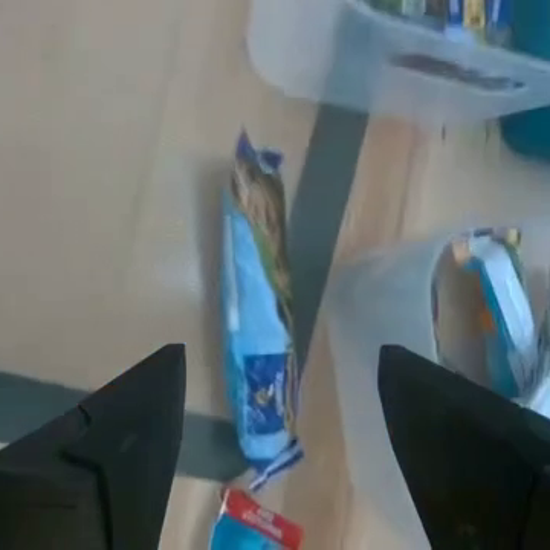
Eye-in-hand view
1. What side-to-side motion aligns the claw with the light-blue wrapped bar located at 258,330? Use mm.
Left: 2 millimetres.
2. The light-blue wrapped bar located at 258,330 — how far ahead of the fingertips along the approach axis?
1: 280 millimetres 2: 77 millimetres 3: 147 millimetres 4: 40 millimetres
2
